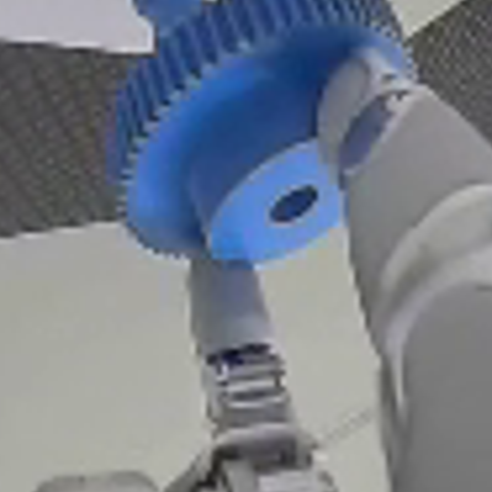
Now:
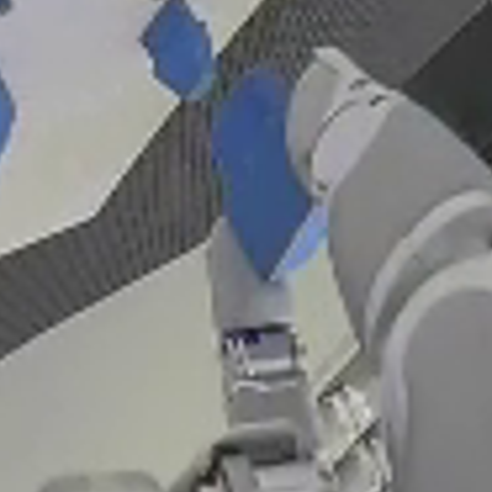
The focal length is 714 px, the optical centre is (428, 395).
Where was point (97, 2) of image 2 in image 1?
out of view
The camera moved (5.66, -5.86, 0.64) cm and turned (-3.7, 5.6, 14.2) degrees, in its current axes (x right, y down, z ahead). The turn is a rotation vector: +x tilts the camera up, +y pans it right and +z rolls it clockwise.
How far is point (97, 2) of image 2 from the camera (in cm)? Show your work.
Same point in image 1: out of view, so can't triangulate
Depth by eye: about 18.5 cm
